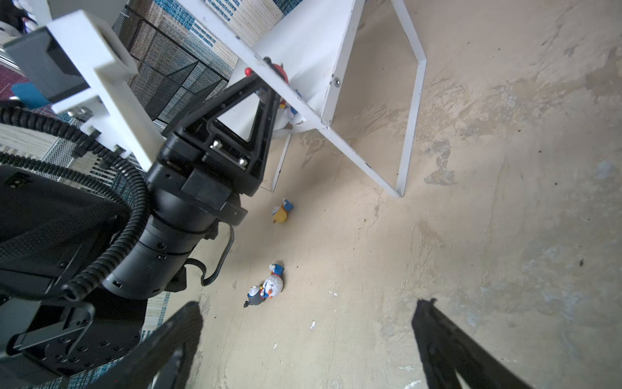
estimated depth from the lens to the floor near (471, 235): 21.3 cm
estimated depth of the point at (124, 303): 17.8 cm
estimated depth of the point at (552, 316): 16.3 cm
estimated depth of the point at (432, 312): 8.4 cm
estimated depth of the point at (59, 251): 14.0 cm
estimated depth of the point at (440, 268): 22.1 cm
